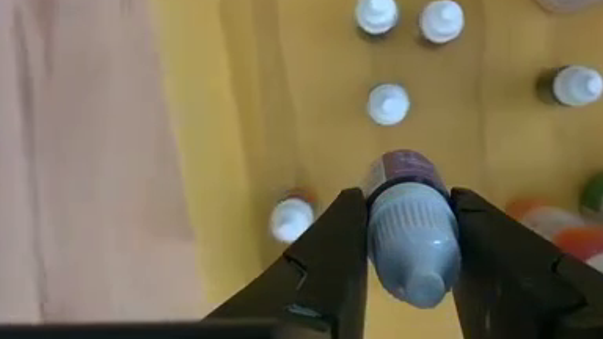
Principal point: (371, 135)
Question: What translation vector, in cm, points from the camera to the small white-capped bottle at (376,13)? Axes: x forward, y right, z up.
Answer: (21.2, 0.4, 4.8)

